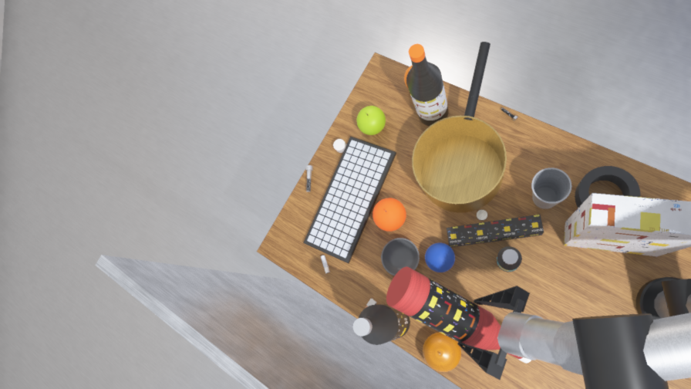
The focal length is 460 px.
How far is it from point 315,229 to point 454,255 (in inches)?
13.79

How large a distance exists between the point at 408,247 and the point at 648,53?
4.561 ft

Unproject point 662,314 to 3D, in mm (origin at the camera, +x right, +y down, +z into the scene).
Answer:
(603, 228, 884)

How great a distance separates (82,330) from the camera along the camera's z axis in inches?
87.93

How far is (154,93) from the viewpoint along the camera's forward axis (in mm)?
2437

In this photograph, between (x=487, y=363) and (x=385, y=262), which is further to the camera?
(x=385, y=262)

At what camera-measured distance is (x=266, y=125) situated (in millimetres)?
2198

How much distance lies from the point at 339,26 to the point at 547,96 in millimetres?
993

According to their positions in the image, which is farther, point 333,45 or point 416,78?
point 333,45

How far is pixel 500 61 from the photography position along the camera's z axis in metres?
1.94

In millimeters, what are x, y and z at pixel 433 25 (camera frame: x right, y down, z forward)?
(390, -754, 2068)

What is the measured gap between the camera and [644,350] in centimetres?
51.4

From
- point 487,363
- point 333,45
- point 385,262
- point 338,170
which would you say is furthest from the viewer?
point 333,45

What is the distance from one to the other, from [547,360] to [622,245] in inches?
15.46

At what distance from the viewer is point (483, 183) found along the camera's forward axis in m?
1.09

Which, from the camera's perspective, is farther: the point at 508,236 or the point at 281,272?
the point at 281,272

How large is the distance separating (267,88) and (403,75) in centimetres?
117.6

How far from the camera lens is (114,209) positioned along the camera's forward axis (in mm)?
2342

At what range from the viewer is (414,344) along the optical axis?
1.06 m

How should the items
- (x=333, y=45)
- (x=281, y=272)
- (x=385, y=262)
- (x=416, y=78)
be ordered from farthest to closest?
(x=333, y=45)
(x=281, y=272)
(x=385, y=262)
(x=416, y=78)

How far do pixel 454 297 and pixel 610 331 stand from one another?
1.032 ft

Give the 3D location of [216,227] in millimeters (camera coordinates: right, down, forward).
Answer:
(-599, 152, 2151)

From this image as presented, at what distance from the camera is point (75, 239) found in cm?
236.8
